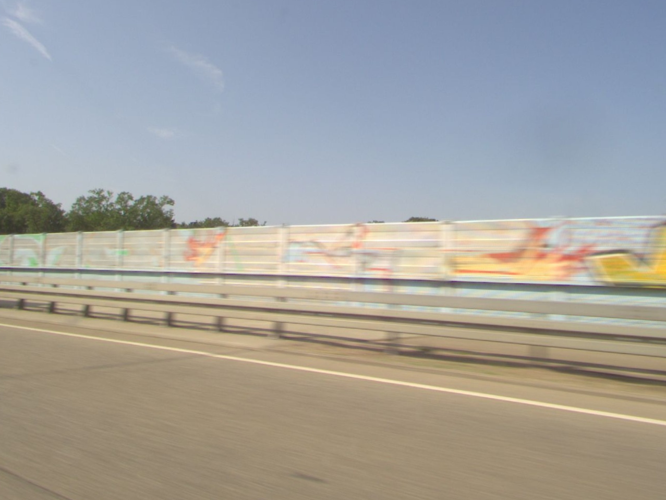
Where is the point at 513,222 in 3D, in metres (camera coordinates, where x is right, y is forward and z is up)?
(3.32, 9.44, 0.50)

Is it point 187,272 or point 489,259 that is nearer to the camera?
point 489,259

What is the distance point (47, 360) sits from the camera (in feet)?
23.0

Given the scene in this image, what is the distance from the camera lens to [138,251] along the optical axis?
580 inches

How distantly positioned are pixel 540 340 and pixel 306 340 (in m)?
3.69

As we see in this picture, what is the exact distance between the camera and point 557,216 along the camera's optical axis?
8.99 meters

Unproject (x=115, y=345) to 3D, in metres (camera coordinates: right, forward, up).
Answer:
(-3.49, 8.20, -1.46)

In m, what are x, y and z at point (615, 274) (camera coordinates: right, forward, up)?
(4.67, 8.51, -0.39)

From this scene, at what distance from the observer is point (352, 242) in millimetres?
11150

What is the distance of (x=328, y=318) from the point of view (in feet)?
25.4

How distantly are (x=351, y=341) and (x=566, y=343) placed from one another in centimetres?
353

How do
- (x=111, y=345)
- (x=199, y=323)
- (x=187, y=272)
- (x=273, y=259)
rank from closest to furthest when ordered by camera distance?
(x=111, y=345), (x=199, y=323), (x=273, y=259), (x=187, y=272)

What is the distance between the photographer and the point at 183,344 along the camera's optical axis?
8.19 metres

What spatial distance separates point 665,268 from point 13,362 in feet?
32.0

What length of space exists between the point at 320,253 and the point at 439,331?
5.17m

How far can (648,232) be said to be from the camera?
833 cm

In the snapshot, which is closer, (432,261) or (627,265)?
(627,265)

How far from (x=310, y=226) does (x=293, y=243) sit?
59cm

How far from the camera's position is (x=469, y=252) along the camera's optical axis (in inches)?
387

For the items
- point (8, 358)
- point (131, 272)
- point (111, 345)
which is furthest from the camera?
point (131, 272)

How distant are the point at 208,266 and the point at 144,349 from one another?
566 cm

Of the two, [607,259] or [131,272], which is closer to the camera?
[607,259]

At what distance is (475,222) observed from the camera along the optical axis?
9.83 metres
